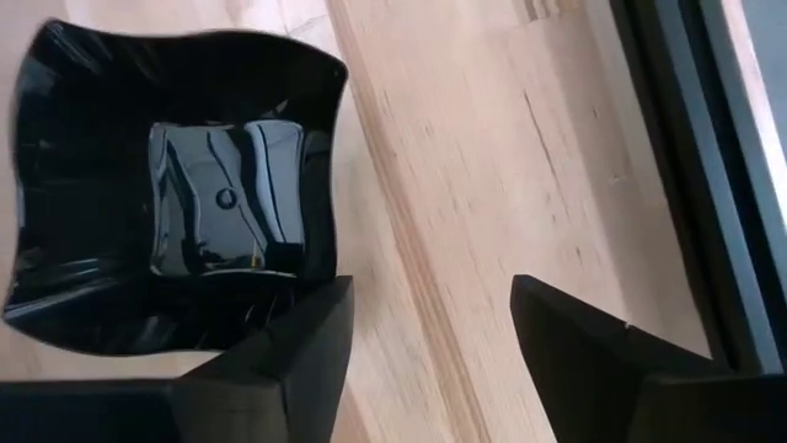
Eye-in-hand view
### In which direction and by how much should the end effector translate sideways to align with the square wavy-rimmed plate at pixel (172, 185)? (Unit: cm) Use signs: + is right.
-9.0

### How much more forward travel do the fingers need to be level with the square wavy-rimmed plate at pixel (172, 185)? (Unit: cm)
3.7

